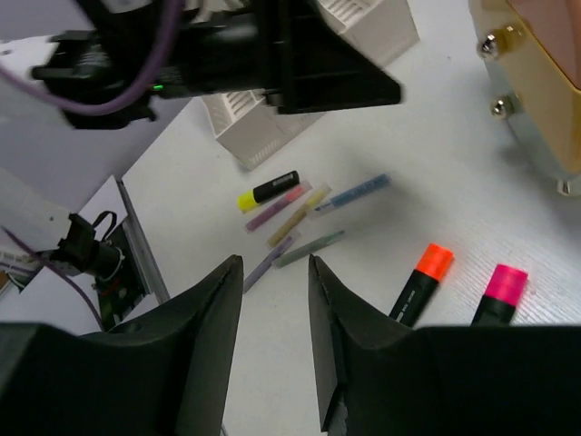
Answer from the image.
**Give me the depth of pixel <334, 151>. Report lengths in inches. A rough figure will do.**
~20 inches.

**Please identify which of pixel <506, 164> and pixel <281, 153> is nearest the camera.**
Pixel <506, 164>.

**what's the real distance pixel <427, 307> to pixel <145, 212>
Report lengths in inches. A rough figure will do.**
~23 inches.

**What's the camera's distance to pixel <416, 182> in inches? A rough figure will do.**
~17 inches.

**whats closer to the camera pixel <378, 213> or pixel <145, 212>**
Pixel <378, 213>.

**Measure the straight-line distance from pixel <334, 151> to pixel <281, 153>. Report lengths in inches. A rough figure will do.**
~4 inches.

